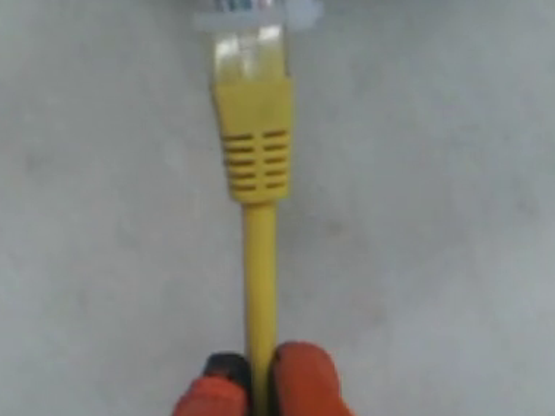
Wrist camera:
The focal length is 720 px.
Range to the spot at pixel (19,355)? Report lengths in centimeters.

14.7 centimeters

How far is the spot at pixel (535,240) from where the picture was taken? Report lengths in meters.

0.162 meters

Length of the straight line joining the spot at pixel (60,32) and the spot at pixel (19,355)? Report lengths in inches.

2.6 inches

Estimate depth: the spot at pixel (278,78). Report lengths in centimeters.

10.3 centimeters

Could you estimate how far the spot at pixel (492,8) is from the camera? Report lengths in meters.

0.150 meters

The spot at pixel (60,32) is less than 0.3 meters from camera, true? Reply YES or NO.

YES

